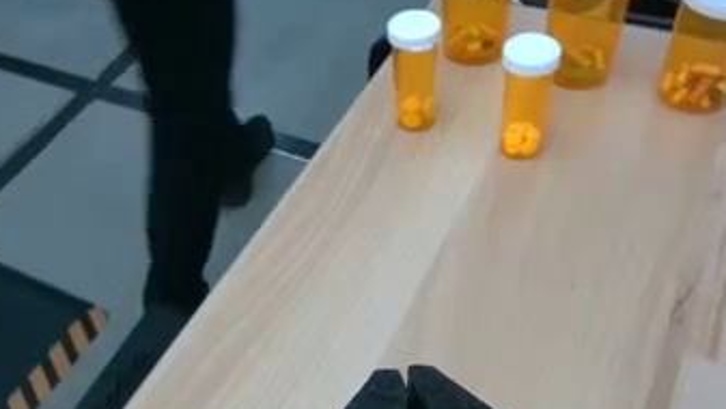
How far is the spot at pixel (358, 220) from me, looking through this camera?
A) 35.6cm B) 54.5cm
A
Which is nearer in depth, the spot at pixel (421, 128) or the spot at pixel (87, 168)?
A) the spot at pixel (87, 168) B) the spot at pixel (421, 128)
B
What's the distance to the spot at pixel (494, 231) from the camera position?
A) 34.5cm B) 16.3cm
A
